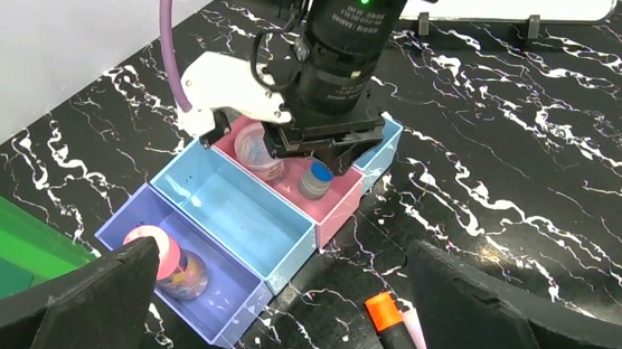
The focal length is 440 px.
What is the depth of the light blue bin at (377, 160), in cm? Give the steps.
Physical size ≈ 6.9 cm
Edge pixels: (365, 176), (398, 123)
Size in the image = √((398 - 365)² + (176 - 123)²) = 62 px
Depth = focal length × physical size / size in the image = 440 × 6.9 / 62 = 49.0 cm
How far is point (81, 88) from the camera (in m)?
0.632
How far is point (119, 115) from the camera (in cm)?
60.3
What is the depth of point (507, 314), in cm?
8.3
